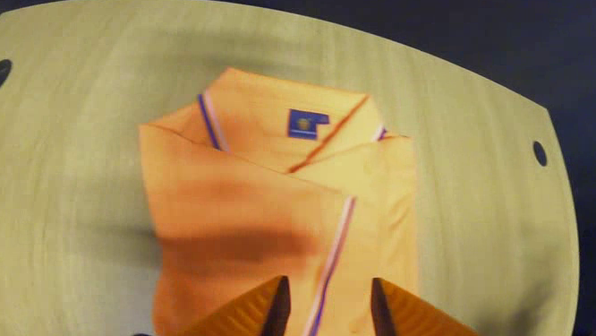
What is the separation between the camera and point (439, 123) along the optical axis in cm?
31.0

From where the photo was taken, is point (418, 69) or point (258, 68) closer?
point (258, 68)

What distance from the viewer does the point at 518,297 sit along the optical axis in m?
0.259

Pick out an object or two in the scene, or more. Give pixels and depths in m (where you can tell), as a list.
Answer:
- small dark label (306, 123): 0.260 m
- orange polo shirt (263, 194): 0.226 m
- light wood-grain worktop (30, 194)

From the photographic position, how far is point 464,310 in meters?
0.236

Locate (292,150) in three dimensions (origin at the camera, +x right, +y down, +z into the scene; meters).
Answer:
(-0.005, -0.017, 0.246)

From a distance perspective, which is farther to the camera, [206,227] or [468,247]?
[468,247]

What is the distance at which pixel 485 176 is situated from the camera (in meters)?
0.306

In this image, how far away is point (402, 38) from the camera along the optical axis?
34.5 centimetres

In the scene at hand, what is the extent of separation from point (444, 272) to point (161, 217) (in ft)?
0.883

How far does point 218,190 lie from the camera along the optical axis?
219mm

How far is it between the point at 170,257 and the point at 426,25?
0.416m

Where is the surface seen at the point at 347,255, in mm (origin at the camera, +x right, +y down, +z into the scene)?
(40, 83, 226)

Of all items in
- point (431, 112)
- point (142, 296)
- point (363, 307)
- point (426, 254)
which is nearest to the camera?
point (142, 296)

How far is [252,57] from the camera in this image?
27.0 centimetres

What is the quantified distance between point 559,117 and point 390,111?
0.518m

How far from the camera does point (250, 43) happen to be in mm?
274

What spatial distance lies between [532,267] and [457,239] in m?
0.174
